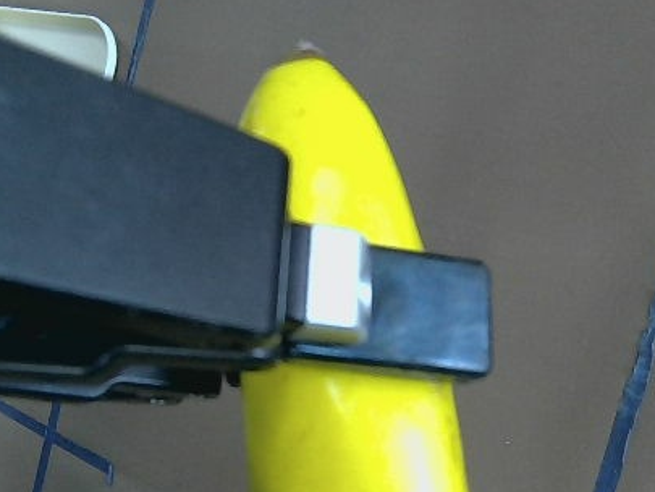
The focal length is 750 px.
Not the pixel distance, the real one: how far is the surface at <75, 141> from the surface at <245, 360> (centimeters)? Reply in plain English. Close to 4.1 cm.
distance camera the surface at <484, 141>
[centimeters] Reply in plain English. That's 42.5 cm.
At what distance from the camera does the surface at <502, 261> appear (centimeters)? Reply in plain English. Roughly 41.5 cm.
What is the depth value of the surface at <75, 141> (centimeters)? Reply in plain English. It's 8.8 cm away.
Which of the surface at <335, 471> and the surface at <618, 415> is the camera farther from? Reply in plain English. The surface at <618, 415>.
